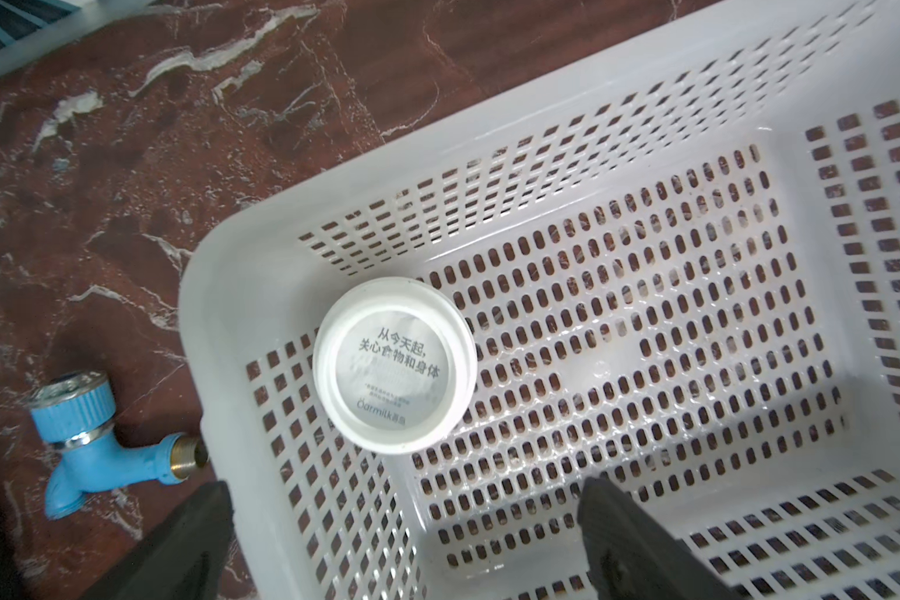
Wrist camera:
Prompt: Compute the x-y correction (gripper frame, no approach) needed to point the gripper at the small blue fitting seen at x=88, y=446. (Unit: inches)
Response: 7in left; 4in down

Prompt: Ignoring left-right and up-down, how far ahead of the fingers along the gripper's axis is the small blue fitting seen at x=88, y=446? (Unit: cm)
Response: 10cm

